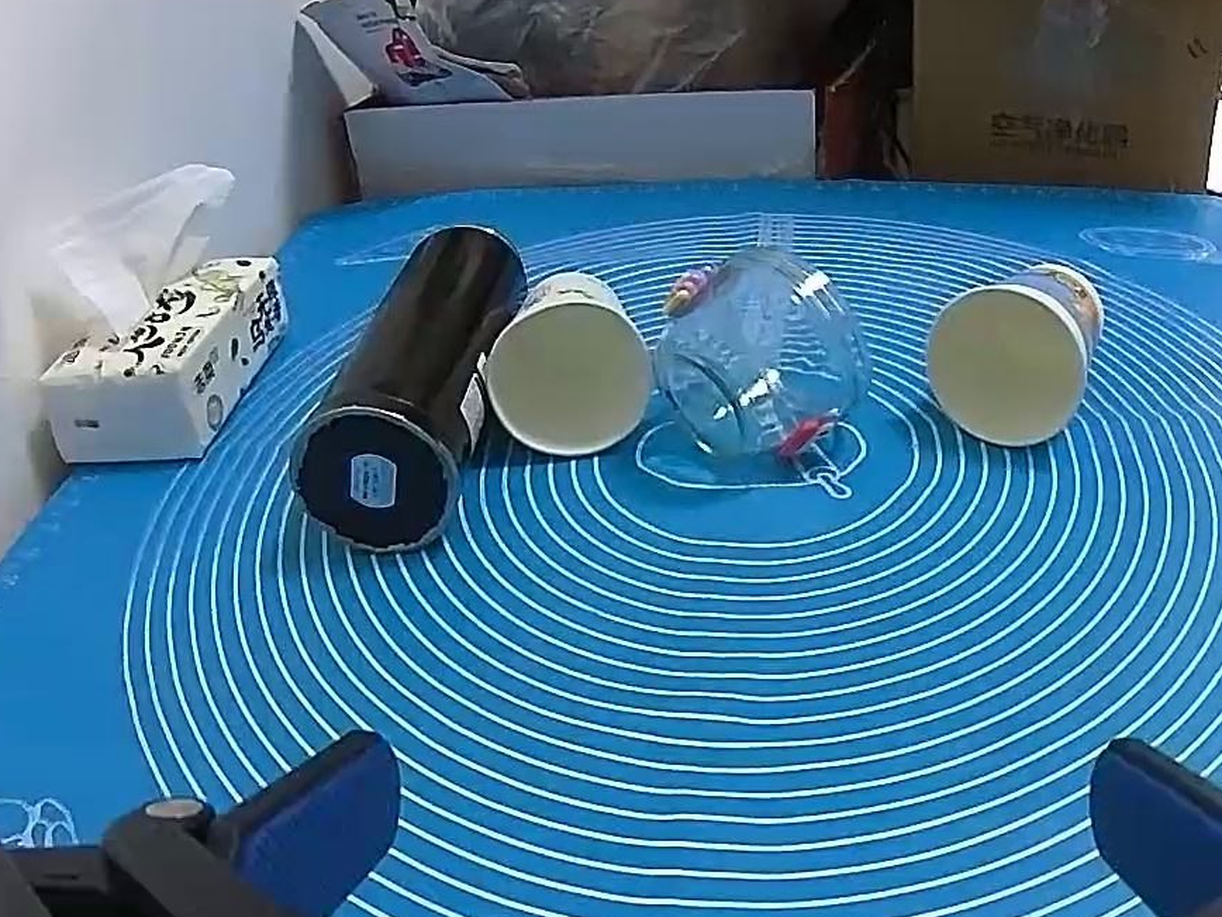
How much is the distance from the tissue box located at column 149, row 392 to the black tumbler located at column 383, row 448 in metres? Answer in JSON. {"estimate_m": 0.160}
The paper cup located at column 572, row 372 less wide than 0.03 m? Answer in JSON. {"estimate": false}
What's the depth to the black tumbler in metres? Answer in JSON. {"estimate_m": 0.374}
